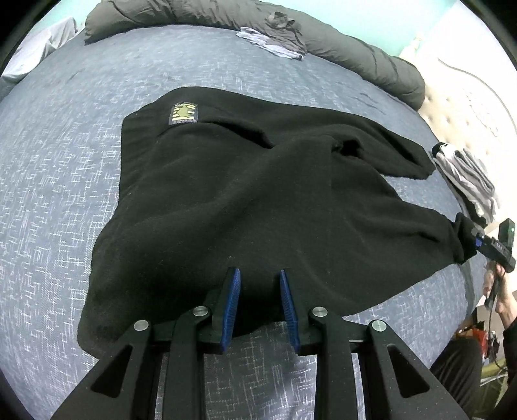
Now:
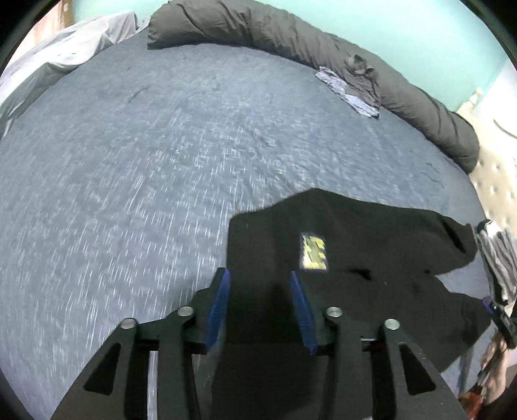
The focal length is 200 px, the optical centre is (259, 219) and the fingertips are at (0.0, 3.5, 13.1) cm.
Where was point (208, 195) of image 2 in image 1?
[117, 115]
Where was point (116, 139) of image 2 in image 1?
[56, 106]
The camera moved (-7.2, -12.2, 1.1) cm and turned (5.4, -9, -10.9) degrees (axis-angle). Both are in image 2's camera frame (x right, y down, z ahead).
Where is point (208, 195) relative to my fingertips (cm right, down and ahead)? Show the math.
Same point in image 1: (117, 115)
Lens distortion: too large to triangulate
Depth: about 21.5 cm
Right of the camera: about -5.6 cm
Down from the camera: about -2.7 cm
From the fingertips = (right, down, depth) - fingertips = (-5.6, -2.7, 21.5) - (0.0, 3.5, 13.1) = (-5.6, -6.2, 8.4) cm
Between the fingers? no
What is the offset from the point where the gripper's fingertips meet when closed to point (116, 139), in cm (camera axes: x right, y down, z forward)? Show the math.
Same point in image 1: (56, 106)
Lens distortion: too large to triangulate
Depth: about 21.2 cm
Right of the camera: about -20.3 cm
Down from the camera: about -11.5 cm
From the fingertips = (right, down, depth) - fingertips = (-20.3, -11.5, 21.2) - (0.0, 3.5, 13.1) = (-20.3, -15.0, 8.1) cm
Between the fingers? no
